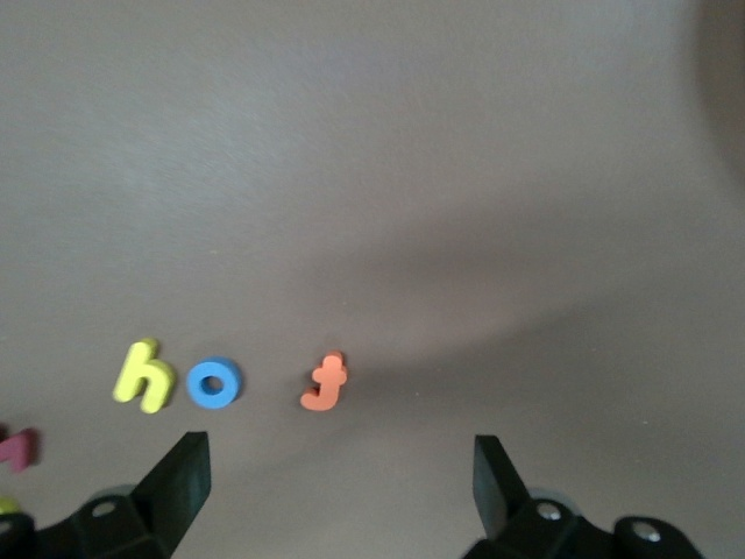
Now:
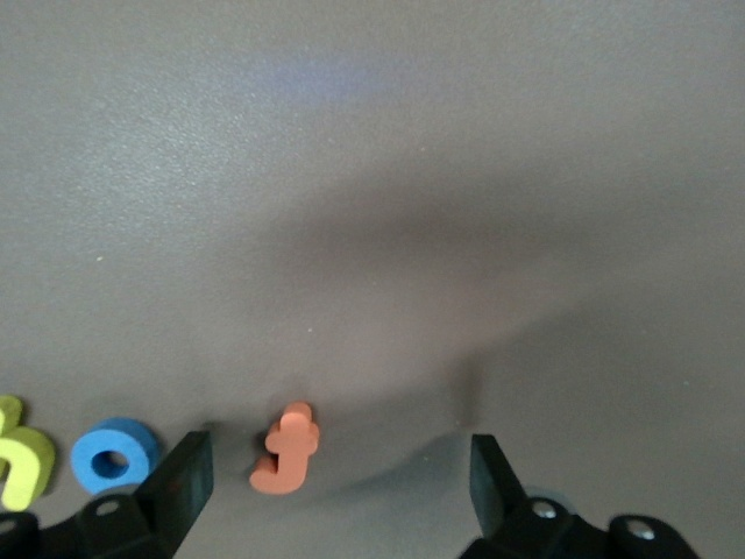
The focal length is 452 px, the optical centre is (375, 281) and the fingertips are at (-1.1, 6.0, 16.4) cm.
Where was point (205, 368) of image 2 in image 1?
[275, 326]
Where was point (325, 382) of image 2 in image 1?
[353, 339]
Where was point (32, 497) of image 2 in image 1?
[160, 405]
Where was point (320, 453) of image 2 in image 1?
[348, 383]
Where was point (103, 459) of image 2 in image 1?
[206, 382]
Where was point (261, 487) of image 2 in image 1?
[307, 405]
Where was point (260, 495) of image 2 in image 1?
[307, 410]
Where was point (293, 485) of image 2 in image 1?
[329, 404]
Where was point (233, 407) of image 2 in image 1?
[291, 351]
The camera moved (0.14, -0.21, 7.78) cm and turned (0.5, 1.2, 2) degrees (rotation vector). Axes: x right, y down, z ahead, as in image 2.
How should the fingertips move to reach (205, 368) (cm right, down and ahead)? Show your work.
Match in image 1: (275, 326)
Lens distortion: small
Corrected for the turn = (275, 326) rotated by (-0.5, -1.2, -2) degrees = (267, 334)
Shift in x = 267 - 205 = 62 px
Pixels from centre = 267 - 375 = -108 px
Depth = (focal length * move right - pixels from centre * move ahead) / shift = (452 * 0.14 - (-108) * 7.78) / 62 = (63.28 - (-840.24)) / 62 = 903.52 / 62 = 14.6 cm
Right of the camera = (x - centre x) * depth / focal length = (205 - 375) * 14.6 / 452 = -5.5 cm
Down from the camera = (y - centre y) * depth / focal length = (368 - 281) * 14.6 / 452 = 2.8 cm
Offset = (right, down, depth) - fingertips = (-5.5, 2.8, 14.6) - (-1.1, 6.0, 16.4) = (-4.4, -3.2, -1.8) cm
Would the fingertips close on that exact spot? no
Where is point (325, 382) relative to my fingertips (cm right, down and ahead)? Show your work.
Match in image 1: (353, 339)
Lens distortion: small
Corrected for the turn = (353, 339) rotated by (-0.5, -1.2, -2) degrees = (346, 344)
Shift in y = 344 - 382 = -38 px
Pixels from centre = 344 - 281 = 63 px
Depth = (focal length * move down - pixels from centre * move ahead) / shift = (452 * (-0.21) - 63 * 7.78) / (-38) = (-94.92 - 490.14) / (-38) = -585.06 / (-38) = 15.4 cm
Right of the camera = (x - centre x) * depth / focal length = (325 - 375) * 15.4 / 452 = -1.7 cm
Down from the camera = (y - centre y) * depth / focal length = (382 - 281) * 15.4 / 452 = 3.4 cm
Offset = (right, down, depth) - fingertips = (-1.7, 3.4, 15.4) - (-1.1, 6.0, 16.4) = (-0.6, -2.6, -1.0) cm
Would the fingertips close on that exact spot? no
